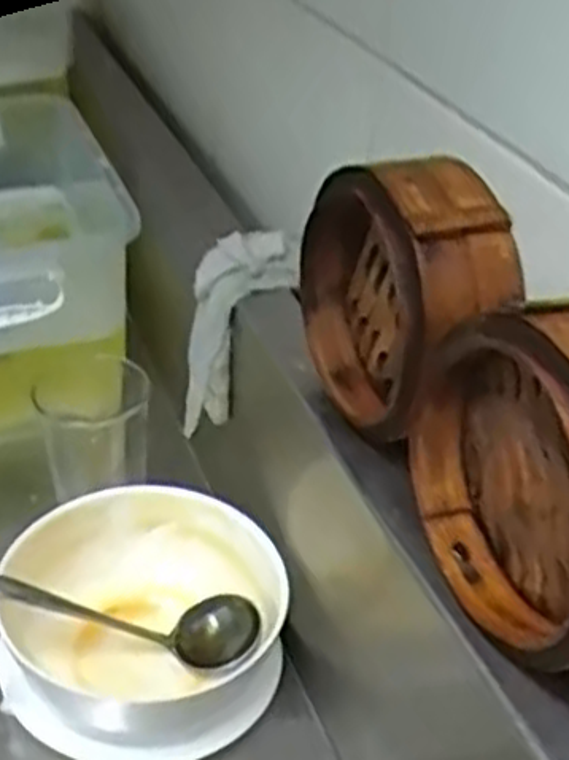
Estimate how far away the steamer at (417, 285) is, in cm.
53.5
